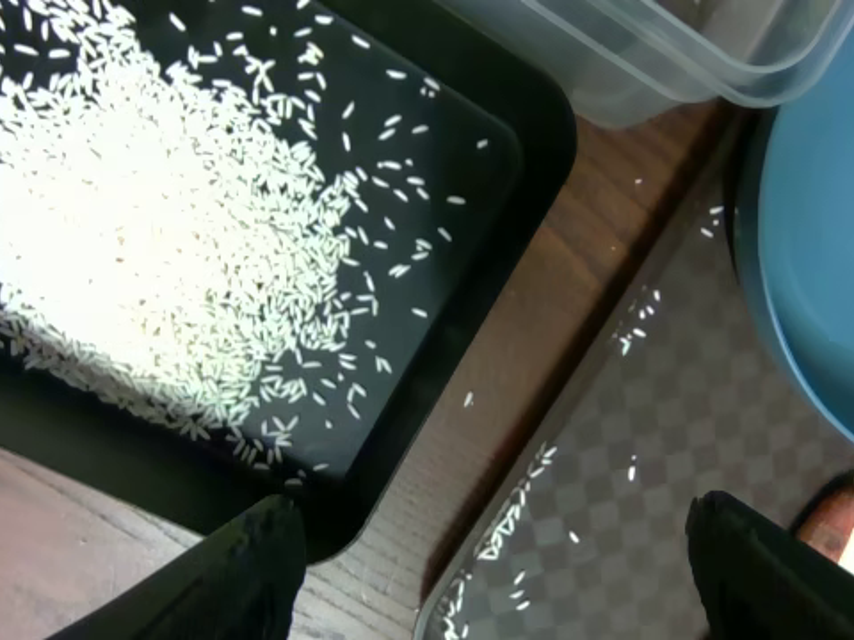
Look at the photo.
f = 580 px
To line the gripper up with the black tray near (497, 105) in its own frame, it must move 4.9 cm up.
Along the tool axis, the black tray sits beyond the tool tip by 16.1 cm.
